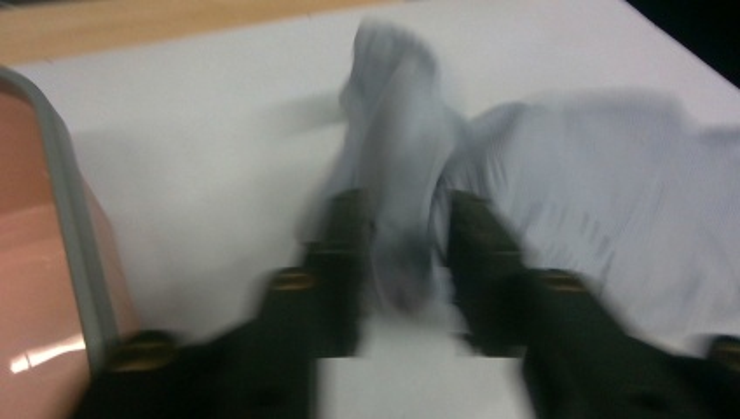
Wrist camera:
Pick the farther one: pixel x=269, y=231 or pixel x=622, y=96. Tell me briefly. I think pixel x=622, y=96.
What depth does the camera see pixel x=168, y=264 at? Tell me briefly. 0.207 meters.
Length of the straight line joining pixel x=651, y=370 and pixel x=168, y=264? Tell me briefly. Somewhere around 0.216 meters.
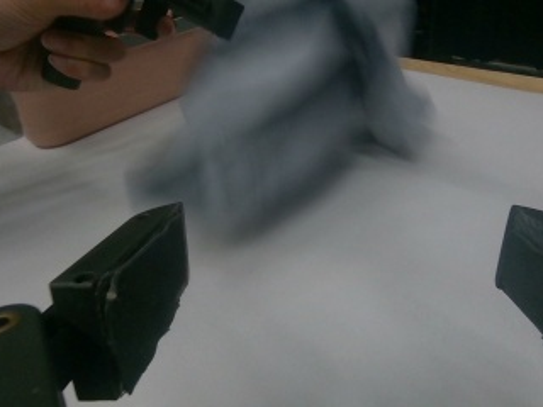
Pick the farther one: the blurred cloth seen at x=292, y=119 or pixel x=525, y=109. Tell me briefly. I think pixel x=525, y=109.
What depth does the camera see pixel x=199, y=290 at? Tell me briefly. 0.227 meters.
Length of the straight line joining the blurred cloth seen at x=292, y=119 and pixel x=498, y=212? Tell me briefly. Somewhere around 0.159 meters.
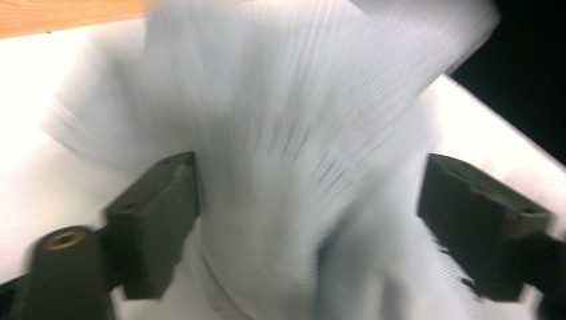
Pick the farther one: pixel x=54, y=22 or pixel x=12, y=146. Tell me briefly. I think pixel x=54, y=22.
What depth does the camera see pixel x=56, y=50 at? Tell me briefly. 0.234 meters.
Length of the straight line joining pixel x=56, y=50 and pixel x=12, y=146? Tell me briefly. Somewhere around 0.097 meters.
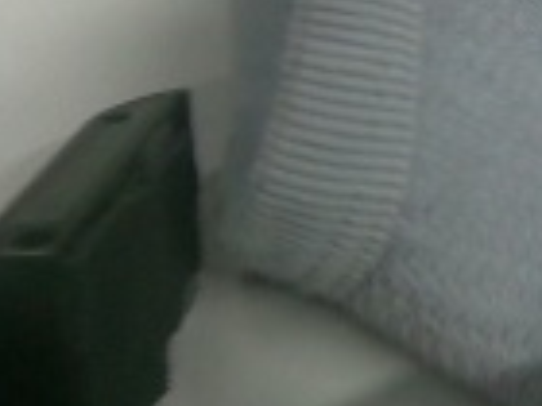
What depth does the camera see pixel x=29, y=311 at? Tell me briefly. 0.071 meters.
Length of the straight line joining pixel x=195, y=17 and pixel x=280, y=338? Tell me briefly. Somewhere around 0.046 meters.
